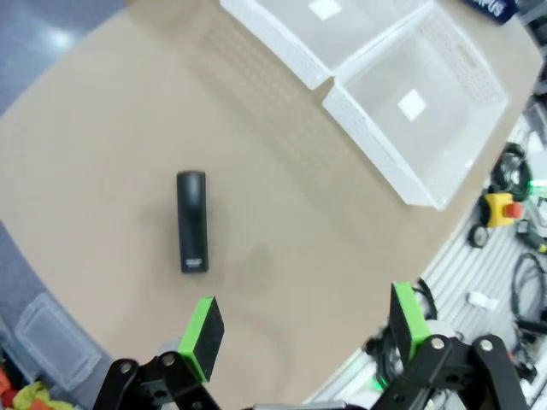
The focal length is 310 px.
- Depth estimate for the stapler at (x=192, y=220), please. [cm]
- Around 32 centimeters.
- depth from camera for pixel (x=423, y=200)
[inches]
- Around 15 inches.
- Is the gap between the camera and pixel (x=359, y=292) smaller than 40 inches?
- Yes.
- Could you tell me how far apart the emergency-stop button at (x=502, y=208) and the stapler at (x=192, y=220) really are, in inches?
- Around 26 inches.
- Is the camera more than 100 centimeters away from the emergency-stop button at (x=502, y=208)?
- No.
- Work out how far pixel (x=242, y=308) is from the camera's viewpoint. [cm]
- Around 37 centimeters.
